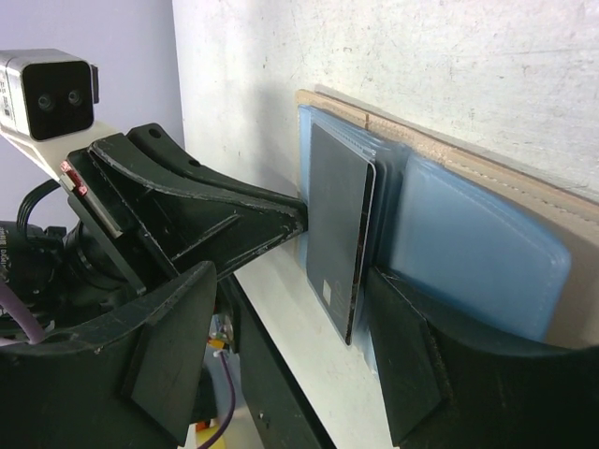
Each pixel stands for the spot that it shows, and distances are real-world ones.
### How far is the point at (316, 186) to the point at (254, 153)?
I'd say 129 mm.

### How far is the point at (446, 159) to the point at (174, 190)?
I'd say 137 mm.

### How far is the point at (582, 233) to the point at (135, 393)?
I'd say 101 mm.

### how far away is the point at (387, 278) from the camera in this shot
123 mm from the camera.

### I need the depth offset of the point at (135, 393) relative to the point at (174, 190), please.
Approximately -119 mm.

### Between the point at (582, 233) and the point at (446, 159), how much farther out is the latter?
33 mm more distance.

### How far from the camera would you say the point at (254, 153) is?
Close to 287 mm.

